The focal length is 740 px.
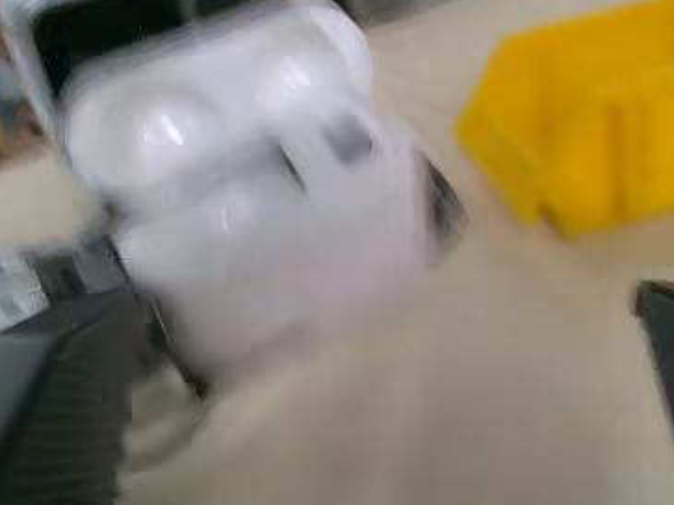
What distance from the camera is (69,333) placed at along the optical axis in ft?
0.257

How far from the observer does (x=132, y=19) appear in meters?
0.181

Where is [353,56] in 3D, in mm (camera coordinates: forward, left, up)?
(146, -3, 39)

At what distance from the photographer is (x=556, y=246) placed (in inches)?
15.16

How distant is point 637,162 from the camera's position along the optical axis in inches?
14.16

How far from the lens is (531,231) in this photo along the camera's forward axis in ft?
1.313

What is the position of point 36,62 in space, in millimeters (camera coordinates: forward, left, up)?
(178, 72, 46)

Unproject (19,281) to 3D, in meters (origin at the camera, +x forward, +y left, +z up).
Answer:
(0.241, 0.103, -0.009)

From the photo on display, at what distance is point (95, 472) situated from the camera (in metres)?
0.082

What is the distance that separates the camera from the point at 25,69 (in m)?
0.183

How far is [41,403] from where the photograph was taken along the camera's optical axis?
6.8 cm

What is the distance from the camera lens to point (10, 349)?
0.250 ft
